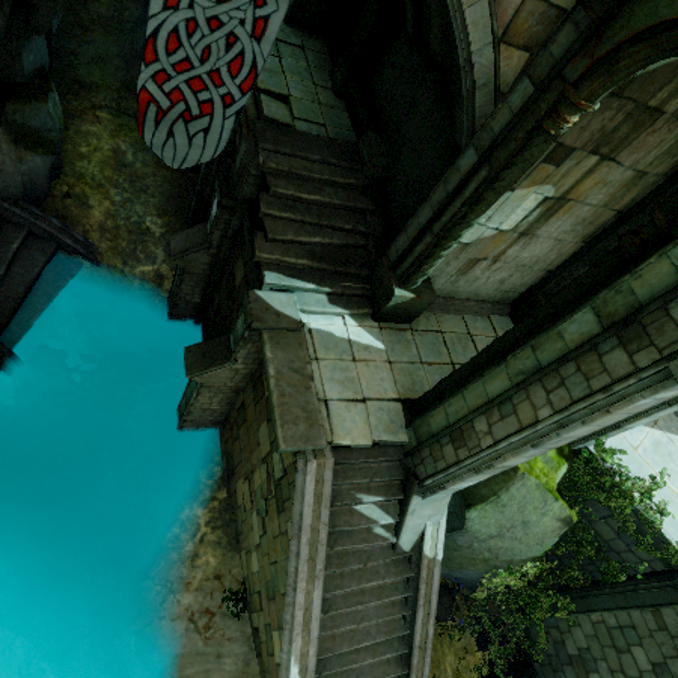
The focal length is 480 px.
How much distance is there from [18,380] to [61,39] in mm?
12670

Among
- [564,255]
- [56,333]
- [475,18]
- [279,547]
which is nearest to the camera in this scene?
[475,18]

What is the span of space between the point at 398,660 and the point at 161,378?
28.8ft

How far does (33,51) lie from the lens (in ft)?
39.3

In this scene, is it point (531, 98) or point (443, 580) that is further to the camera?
point (443, 580)

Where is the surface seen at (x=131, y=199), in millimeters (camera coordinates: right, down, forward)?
(-6442, -4316, 14531)

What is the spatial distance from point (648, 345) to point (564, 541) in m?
8.47

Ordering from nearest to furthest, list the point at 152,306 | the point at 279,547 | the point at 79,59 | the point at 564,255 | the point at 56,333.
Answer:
the point at 279,547, the point at 564,255, the point at 56,333, the point at 152,306, the point at 79,59

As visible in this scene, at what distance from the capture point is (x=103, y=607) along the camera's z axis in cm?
997

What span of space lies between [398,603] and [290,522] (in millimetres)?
3052

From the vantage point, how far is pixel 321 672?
8658mm

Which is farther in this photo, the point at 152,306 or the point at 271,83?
the point at 152,306

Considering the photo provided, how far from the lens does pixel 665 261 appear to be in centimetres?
521

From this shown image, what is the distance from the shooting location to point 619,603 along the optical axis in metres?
9.62

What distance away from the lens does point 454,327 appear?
11049 millimetres

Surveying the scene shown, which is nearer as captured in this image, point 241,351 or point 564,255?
point 241,351

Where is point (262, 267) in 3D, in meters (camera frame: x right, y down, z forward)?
(-1.48, -1.37, 9.13)

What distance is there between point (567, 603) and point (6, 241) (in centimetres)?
1578

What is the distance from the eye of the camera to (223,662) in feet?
31.2

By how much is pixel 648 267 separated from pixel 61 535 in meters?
11.9

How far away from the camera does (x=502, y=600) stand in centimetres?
1165

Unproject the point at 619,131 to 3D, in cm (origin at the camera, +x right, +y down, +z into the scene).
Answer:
(439, -326, 779)

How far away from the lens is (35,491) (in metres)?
10.6
